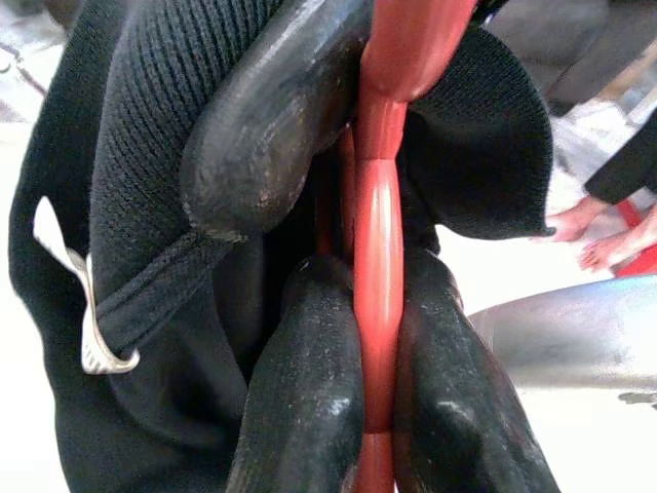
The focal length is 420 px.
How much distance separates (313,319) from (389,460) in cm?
2.7

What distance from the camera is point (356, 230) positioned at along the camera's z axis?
0.07m

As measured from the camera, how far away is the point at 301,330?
0.06 meters

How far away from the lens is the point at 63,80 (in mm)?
90

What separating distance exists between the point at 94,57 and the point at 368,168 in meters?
0.07

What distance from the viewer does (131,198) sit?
0.07 metres

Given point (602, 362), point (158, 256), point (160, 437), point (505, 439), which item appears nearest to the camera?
point (505, 439)

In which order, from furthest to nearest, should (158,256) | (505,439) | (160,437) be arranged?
1. (160,437)
2. (158,256)
3. (505,439)

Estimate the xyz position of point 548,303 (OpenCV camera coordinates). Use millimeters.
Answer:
(153, 42, 290)

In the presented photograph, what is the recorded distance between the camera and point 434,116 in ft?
0.30

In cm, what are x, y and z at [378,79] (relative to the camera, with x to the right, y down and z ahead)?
(0.7, -2.3, 5.8)

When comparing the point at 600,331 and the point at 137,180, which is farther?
the point at 600,331

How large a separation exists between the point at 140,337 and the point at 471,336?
6.3 centimetres

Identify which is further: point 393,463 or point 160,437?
point 160,437

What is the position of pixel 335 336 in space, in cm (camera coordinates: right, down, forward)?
(0.1, 1.4, 6.3)

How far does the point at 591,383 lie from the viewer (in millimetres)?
251

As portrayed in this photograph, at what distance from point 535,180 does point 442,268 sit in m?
0.03

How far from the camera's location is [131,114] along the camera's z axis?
0.211 feet

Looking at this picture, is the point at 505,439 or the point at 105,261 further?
the point at 105,261

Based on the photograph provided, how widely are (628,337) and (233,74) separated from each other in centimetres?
27.9

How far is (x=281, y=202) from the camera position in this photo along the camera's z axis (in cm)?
6.3

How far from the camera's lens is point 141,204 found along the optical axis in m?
0.07
